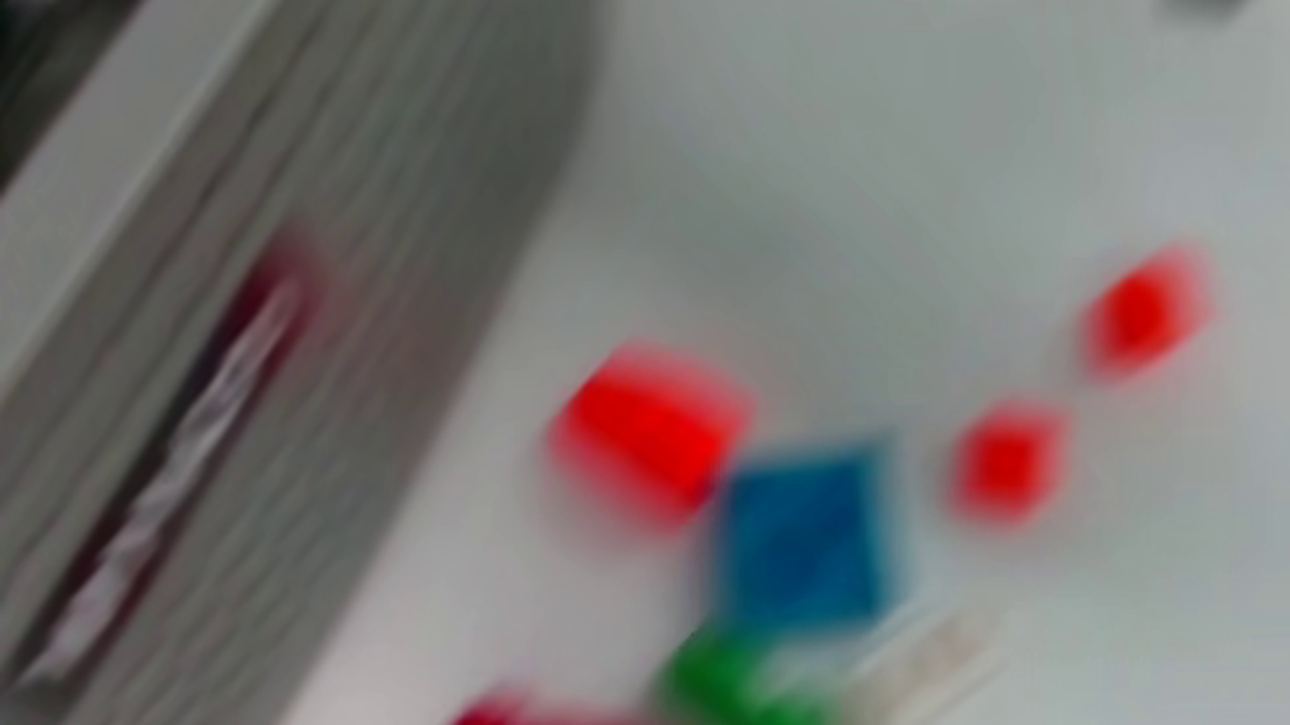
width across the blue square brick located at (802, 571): 0.029 m
